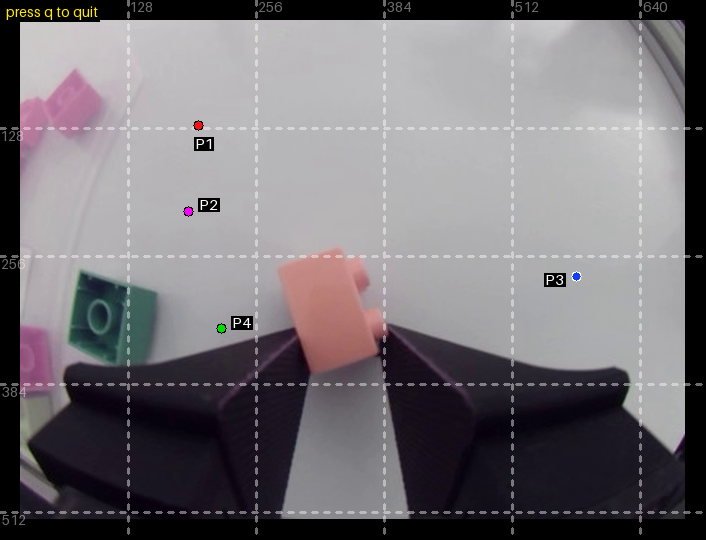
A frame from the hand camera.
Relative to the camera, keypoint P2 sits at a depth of 12.6 cm.
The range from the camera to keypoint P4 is 11.7 cm.
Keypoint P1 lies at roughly 13.4 cm from the camera.
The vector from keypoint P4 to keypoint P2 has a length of 5.1 cm.
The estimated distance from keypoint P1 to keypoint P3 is 18.6 cm.
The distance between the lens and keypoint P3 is 12.1 cm.
